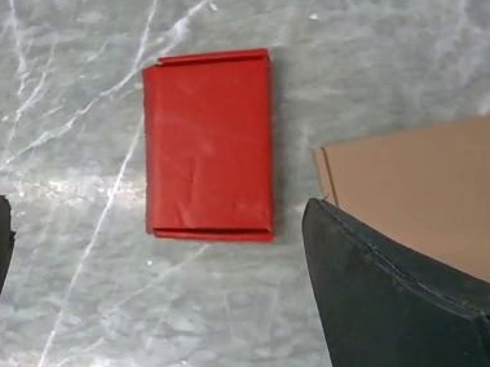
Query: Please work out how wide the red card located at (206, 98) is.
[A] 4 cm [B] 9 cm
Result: B
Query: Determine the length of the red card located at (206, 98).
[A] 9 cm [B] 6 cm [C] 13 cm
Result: C
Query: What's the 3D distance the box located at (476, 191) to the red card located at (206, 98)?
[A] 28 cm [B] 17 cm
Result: B
